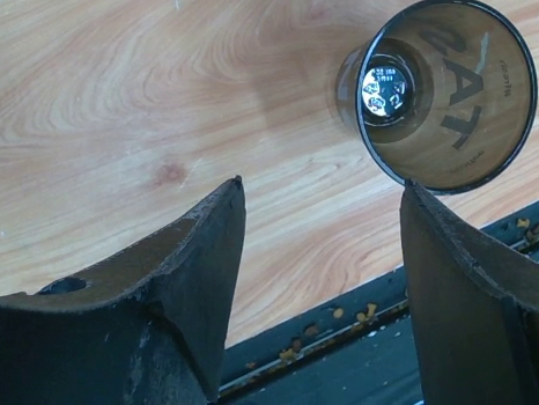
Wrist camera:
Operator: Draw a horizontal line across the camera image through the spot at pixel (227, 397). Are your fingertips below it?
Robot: No.
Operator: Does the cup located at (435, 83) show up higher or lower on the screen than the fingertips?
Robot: In the picture, the cup located at (435, 83) appears higher than the fingertips.
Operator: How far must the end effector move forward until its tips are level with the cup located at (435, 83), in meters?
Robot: 0.129 m or so.
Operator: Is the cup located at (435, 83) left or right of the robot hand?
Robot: Right, no doubt.
